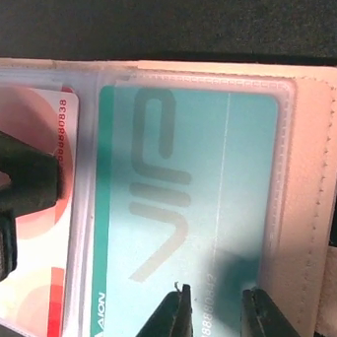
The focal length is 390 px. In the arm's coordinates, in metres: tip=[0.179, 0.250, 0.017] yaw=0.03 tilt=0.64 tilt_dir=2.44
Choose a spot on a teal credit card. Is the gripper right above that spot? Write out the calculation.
Teal credit card: pixel (190, 205)
Going straight down, the gripper lands at: (227, 302)
Error right in the picture ≈ -0.010 m
Error up in the picture ≈ 0.025 m
Picture right, in the arm's axes = (cos(yaw), sin(yaw)) = (cos(0.03), sin(0.03)) = (1.000, 0.030)
Picture up, in the arm's axes = (-sin(yaw), cos(yaw)) = (-0.030, 1.000)
Move = error right × picture right + error up × picture up = -0.010 × (1.000, 0.030) + 0.025 × (-0.030, 1.000) = (-0.011, 0.025) m
Goal = tip + move = (0.179, 0.250) + (-0.011, 0.025) = (0.168, 0.275) m
Distance to move = √((-0.011)² + 0.025²) = 0.027 m
Lined up (within 0.02 m)? 0.027 ≥ 0.02, so no
